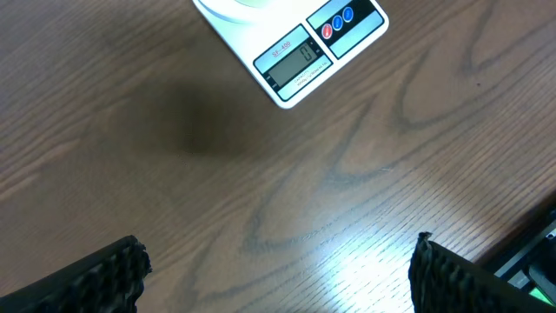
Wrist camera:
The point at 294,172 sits 304 mm from the camera.
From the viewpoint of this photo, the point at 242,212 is 303 mm away.
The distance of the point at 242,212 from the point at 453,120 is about 247 mm.
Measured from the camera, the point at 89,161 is 315 mm away.
